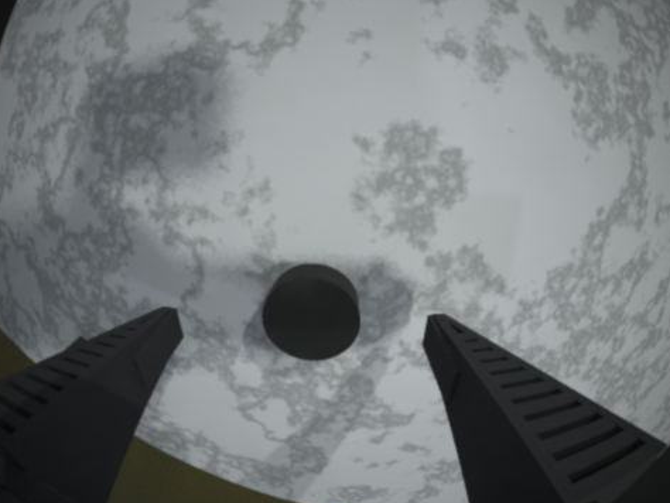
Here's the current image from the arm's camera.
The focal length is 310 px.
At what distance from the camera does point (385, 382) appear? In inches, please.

4.7

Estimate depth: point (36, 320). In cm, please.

12.0

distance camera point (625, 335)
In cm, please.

11.3

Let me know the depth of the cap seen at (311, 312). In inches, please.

3.7

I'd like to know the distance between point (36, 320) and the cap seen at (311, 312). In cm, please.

17.6

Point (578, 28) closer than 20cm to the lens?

yes

